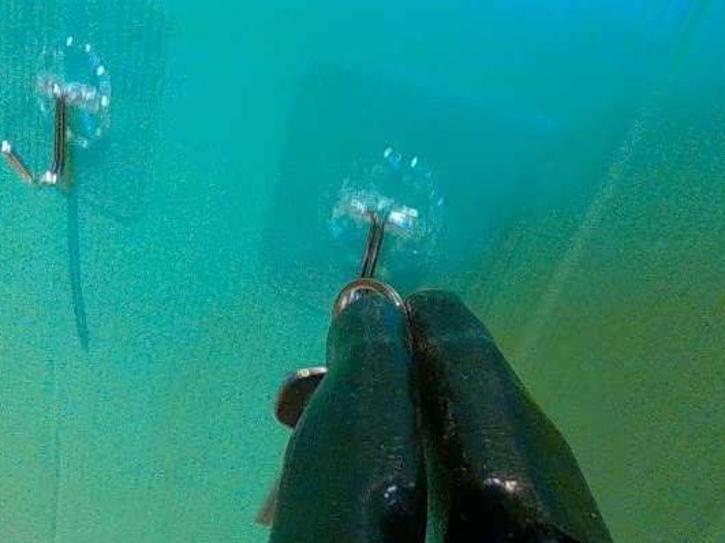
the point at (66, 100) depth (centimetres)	14
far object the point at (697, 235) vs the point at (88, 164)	point at (88, 164)
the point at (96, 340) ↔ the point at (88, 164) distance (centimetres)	6
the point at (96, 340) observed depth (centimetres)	17
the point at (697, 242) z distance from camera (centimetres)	11
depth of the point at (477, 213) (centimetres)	11
